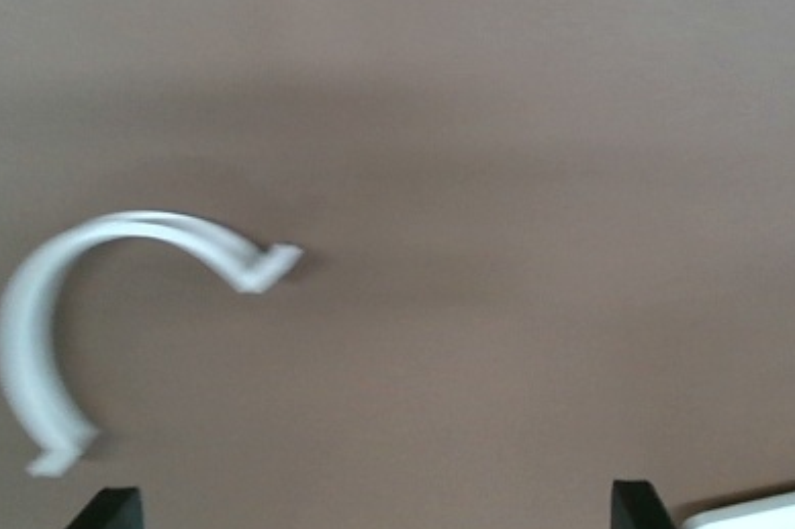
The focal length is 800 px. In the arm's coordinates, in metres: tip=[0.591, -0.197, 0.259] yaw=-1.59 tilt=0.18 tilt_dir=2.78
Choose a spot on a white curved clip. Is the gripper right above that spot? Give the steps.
White curved clip: at (37, 395)
Where the gripper would land: (442, 187)
Error right in the picture ≈ -0.236 m
Error up in the picture ≈ -0.119 m
Picture right, in the arm's axes = (cos(yaw), sin(yaw)) = (cos(-1.59), sin(-1.59)) = (-0.019, -1.000)
Picture up, in the arm's axes = (-sin(yaw), cos(yaw)) = (1.000, -0.019)
Move = error right × picture right + error up × picture up = -0.236 × (-0.019, -1.000) + (-0.119) × (1.000, -0.019) = (-0.115, 0.238) m
Target = tip + move = (0.591, -0.197) + (-0.115, 0.238) = (0.476, 0.041) m
Distance to move = √((-0.115)² + 0.238²) = 0.264 m
Lined up (within 0.02 m)? 0.264 ≥ 0.02, so no
